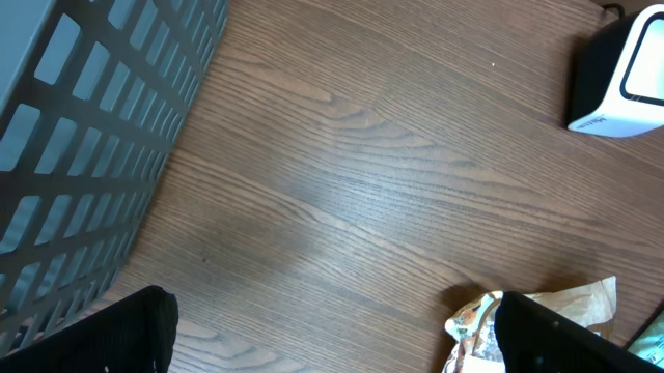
1. In the end effector's frame, what displacement reaches the grey slatted basket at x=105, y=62?
Left 11.0 centimetres, up 5.6 centimetres, forward 10.0 centimetres
